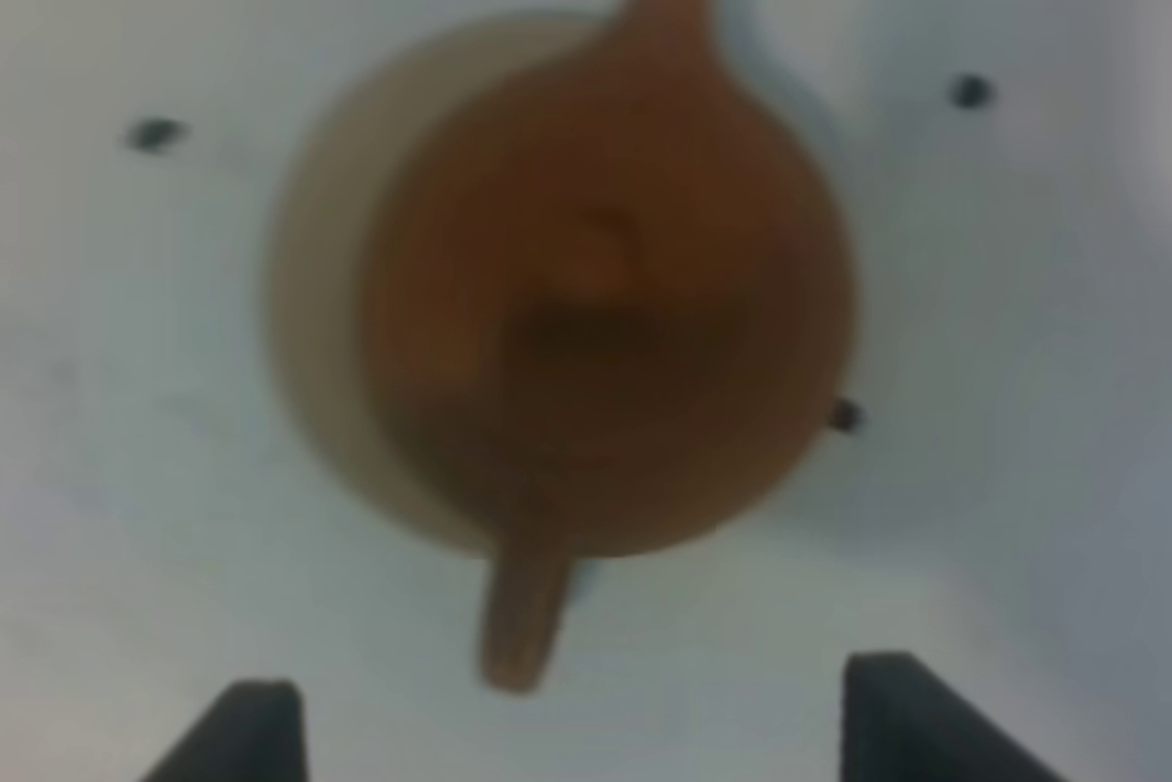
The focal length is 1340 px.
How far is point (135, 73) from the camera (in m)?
0.275
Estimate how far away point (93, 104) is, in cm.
27.4
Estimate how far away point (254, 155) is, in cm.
27.5
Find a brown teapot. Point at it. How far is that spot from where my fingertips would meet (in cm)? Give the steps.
Where the fingertips would meet: pixel (537, 721), depth ≈ 12.0 cm
Brown teapot: pixel (606, 318), depth ≈ 20.6 cm
Ahead = object depth − fingertip depth = 20.6 − 12.0 = 8.6 cm
Right of the fingertips ≈ 1.2 cm
Down from the fingertips ≈ -4.1 cm
Distance = √(ahead² + right² + down²) = √(8.6² + 1.2² + (-4.1)²) = 9.6 cm
